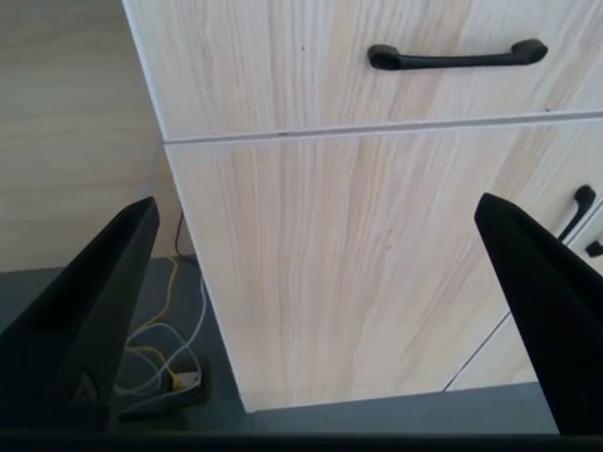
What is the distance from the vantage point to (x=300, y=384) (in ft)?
2.877

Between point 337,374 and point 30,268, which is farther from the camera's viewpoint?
point 30,268

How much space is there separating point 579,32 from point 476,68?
0.282 feet

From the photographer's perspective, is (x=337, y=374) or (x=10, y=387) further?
(x=337, y=374)

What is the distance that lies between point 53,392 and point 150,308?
1105mm

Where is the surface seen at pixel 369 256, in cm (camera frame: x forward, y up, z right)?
(53.5, -4.0, 8.7)

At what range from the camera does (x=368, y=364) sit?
0.856 m

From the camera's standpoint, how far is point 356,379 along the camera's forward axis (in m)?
0.914

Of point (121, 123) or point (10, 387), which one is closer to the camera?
point (10, 387)

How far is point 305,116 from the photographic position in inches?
13.54

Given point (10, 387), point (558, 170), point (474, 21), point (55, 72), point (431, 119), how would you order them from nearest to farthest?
point (10, 387), point (474, 21), point (431, 119), point (558, 170), point (55, 72)

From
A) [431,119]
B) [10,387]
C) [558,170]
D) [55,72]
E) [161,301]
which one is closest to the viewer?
[10,387]

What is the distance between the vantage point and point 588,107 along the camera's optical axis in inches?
16.13

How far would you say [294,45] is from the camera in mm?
295

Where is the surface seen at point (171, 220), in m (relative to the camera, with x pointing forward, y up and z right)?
(1.104, 0.014, -0.349)

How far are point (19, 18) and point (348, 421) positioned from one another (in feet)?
3.421

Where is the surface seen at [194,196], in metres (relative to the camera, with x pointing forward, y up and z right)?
(0.392, 0.028, -0.102)

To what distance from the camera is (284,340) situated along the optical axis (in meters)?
0.702

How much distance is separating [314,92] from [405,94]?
0.257 ft

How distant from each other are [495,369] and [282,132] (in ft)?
2.735

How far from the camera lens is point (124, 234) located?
0.097m

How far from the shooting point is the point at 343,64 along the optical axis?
12.38 inches

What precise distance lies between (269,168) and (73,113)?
2.118 ft
